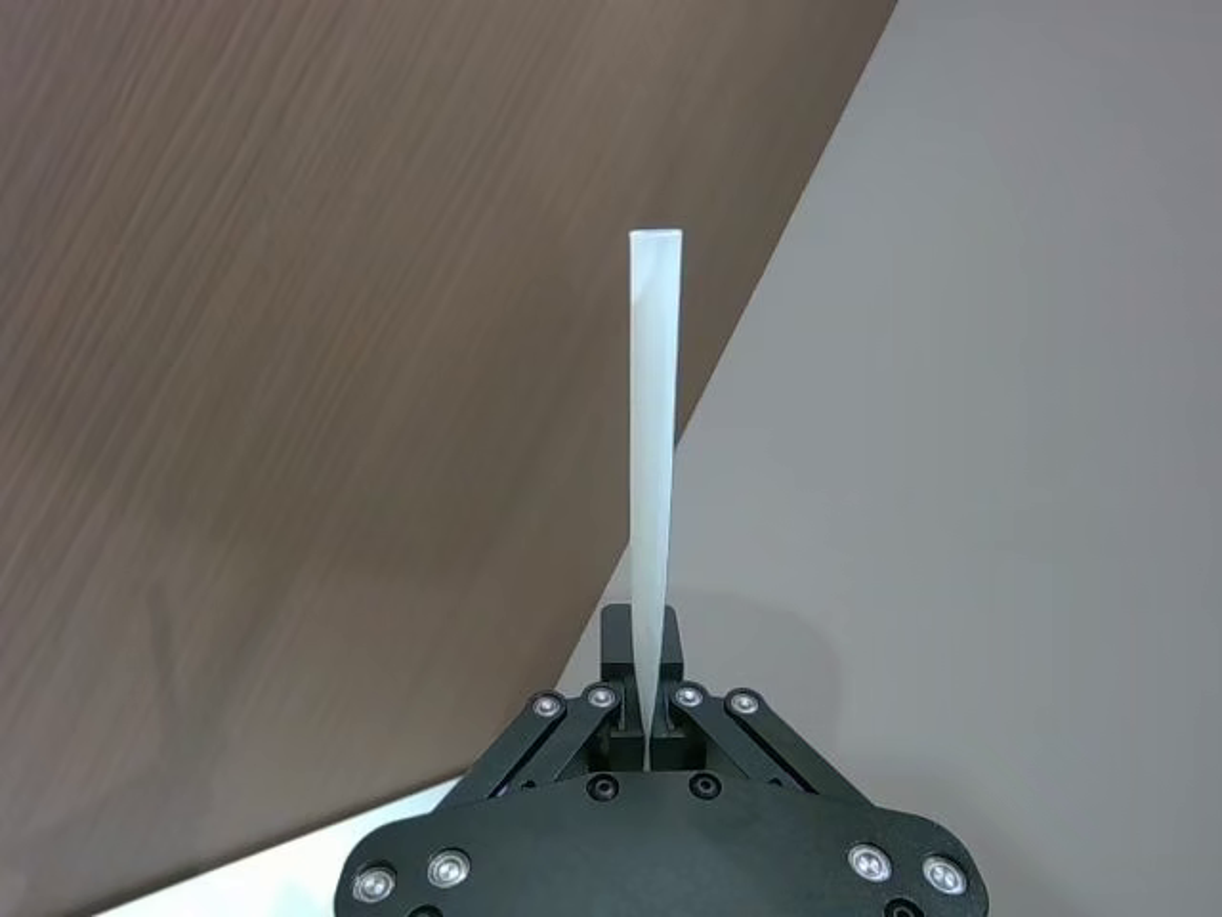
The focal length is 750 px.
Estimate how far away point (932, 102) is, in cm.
58.6
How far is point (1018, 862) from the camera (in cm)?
49.9
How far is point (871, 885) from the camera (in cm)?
10.4
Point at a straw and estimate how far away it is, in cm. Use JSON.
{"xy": [653, 497], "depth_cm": 15.0}
